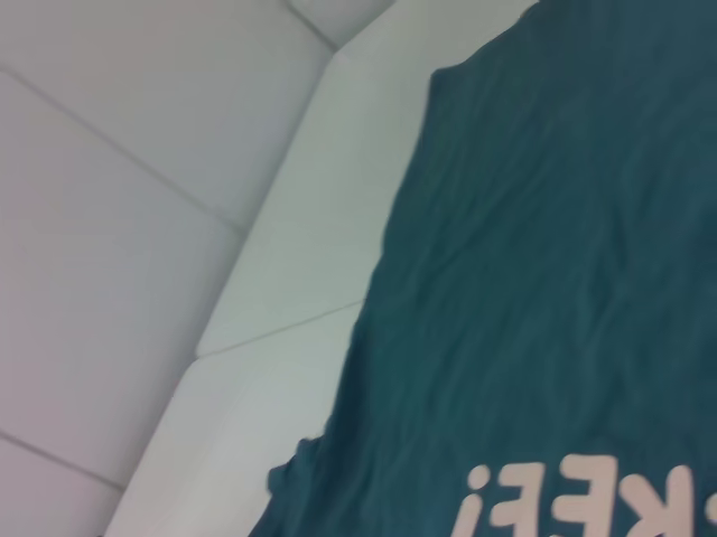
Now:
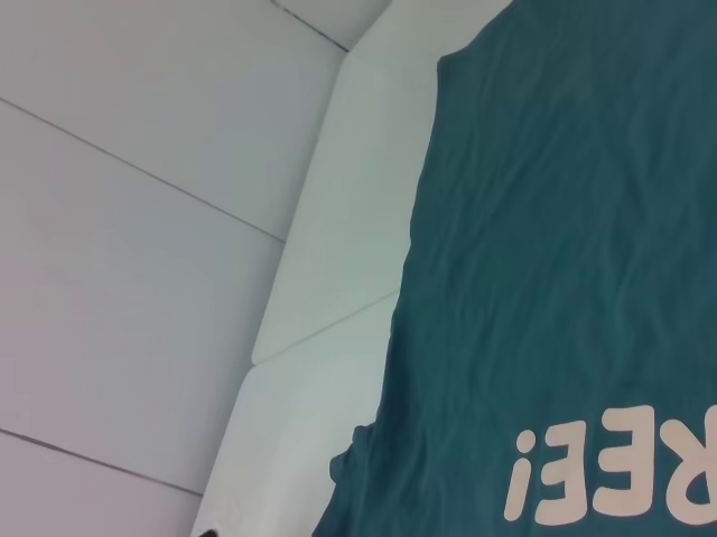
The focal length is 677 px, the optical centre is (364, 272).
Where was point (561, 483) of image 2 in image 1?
[511, 526]
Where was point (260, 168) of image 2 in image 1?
[232, 156]
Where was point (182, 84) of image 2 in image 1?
[162, 59]
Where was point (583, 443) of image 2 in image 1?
[538, 487]
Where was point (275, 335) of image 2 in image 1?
[226, 330]
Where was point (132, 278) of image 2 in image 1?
[83, 252]
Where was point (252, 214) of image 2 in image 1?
[218, 202]
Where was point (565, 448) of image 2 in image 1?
[519, 489]
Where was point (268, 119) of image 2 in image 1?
[247, 107]
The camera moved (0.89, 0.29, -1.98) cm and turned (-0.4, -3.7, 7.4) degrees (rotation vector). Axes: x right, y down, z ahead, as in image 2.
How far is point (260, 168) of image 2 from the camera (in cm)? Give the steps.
In image 1: (232, 156)
Lens distortion: small
With the camera's turn undone = (232, 156) rotated by (0.4, 3.7, -7.4) degrees = (263, 167)
Disparity in x = 263 - 260 = 3 px, too small to triangulate
Depth by eye: about 105.3 cm
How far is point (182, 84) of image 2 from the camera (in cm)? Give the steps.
In image 1: (162, 59)
Lens distortion: small
With the camera's turn undone = (162, 59) rotated by (0.4, 3.7, -7.4) degrees = (183, 82)
Disparity in y = 82 - 84 = -2 px, too small to triangulate
Depth by eye: about 101.3 cm
